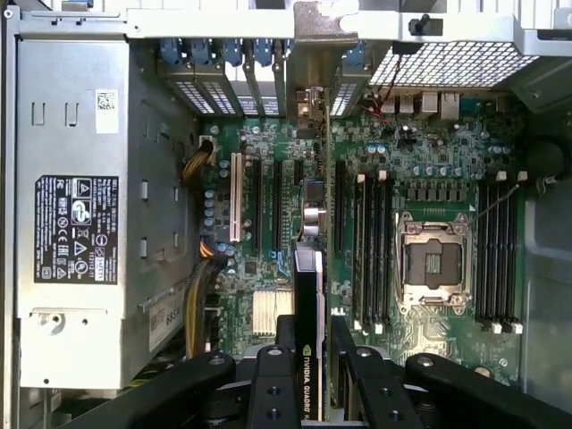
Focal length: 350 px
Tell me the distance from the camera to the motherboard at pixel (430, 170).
Close to 13.4 in.
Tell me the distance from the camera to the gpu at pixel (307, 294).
Close to 5.6 in.
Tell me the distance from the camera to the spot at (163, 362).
Close to 11.1 in.
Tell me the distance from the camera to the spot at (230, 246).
Close to 13.7 in.
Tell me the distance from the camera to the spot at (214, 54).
Close to 9.4 in.
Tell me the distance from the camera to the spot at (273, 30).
Close to 7.9 in.
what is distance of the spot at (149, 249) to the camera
The spot at (149, 249) sits about 9.7 in away.
